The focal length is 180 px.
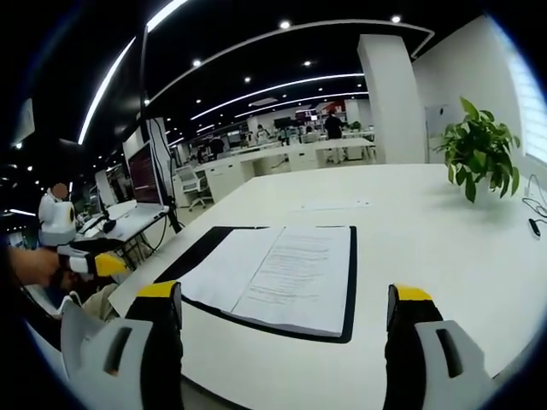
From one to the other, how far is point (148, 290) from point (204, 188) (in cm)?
334.1

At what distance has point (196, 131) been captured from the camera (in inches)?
207.03

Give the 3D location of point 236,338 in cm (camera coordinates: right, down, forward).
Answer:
(-7.1, 20.6, 22.8)

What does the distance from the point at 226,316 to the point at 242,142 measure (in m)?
5.99

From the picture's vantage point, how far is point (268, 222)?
0.58 m

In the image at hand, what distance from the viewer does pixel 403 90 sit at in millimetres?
1759

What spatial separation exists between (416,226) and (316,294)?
32.8 centimetres

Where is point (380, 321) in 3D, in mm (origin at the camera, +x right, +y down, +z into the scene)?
(150, 168, 202)

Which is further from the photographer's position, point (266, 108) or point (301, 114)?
point (266, 108)

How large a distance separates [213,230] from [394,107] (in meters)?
2.80

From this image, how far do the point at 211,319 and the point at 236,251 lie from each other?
21.0 centimetres

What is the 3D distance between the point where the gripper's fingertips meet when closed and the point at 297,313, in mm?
159

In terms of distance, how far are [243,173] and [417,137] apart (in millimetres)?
2819

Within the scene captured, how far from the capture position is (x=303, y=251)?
396mm

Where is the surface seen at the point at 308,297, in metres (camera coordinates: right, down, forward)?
(0.047, 0.146, 0.272)

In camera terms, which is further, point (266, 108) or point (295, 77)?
point (266, 108)

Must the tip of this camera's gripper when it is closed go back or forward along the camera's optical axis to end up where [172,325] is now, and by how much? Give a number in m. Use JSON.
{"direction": "back", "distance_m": 0.065}

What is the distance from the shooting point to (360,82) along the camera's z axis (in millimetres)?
4770

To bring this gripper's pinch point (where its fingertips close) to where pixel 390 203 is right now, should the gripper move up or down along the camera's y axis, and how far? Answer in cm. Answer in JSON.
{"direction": "up", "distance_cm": 8.2}

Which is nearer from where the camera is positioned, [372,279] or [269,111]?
[372,279]

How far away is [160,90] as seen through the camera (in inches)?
97.35

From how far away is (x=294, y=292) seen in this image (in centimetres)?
29.1

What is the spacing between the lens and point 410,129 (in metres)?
2.00

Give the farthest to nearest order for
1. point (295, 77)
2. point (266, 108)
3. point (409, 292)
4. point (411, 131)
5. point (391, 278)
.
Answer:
point (266, 108) → point (295, 77) → point (411, 131) → point (391, 278) → point (409, 292)

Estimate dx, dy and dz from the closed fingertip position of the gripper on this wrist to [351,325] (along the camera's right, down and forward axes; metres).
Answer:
(0.102, 0.110, 0.088)

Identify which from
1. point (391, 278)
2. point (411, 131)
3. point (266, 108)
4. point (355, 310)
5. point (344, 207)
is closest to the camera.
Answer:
point (355, 310)

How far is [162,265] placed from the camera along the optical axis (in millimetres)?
456
